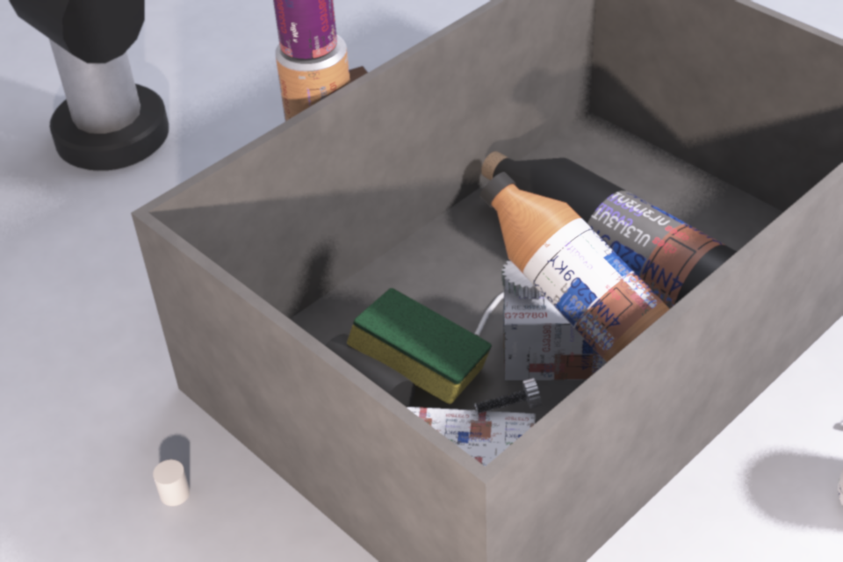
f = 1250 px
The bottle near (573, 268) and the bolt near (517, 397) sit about 120 millimetres from each other.
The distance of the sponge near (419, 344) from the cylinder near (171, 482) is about 248 millimetres.
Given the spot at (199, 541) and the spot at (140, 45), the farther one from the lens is the spot at (140, 45).
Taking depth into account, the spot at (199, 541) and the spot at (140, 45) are 780 millimetres apart.
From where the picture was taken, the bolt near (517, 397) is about 1053 millimetres away.
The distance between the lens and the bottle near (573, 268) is 1024 millimetres.
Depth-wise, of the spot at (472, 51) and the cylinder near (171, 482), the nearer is the cylinder near (171, 482).
